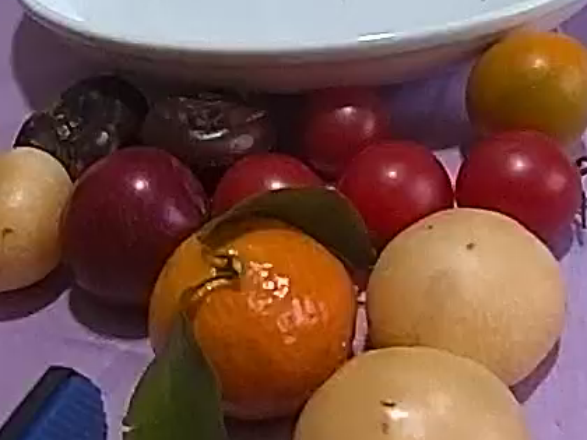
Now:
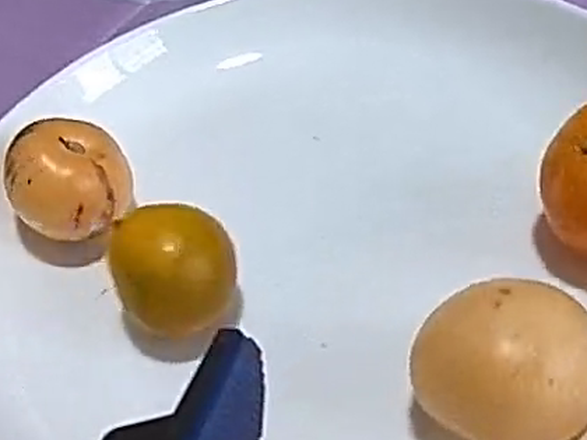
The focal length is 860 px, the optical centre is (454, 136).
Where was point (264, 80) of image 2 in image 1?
out of view
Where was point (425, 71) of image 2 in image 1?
out of view
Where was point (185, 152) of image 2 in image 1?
out of view
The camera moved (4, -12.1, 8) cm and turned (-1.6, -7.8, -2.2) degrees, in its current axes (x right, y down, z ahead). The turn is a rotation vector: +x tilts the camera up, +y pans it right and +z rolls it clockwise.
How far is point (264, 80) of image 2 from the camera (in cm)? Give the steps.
Same point in image 1: out of view, so can't triangulate
Depth by eye ~ 34.3 cm
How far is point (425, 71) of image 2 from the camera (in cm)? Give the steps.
Same point in image 1: out of view, so can't triangulate
Depth by eye ~ 34.2 cm
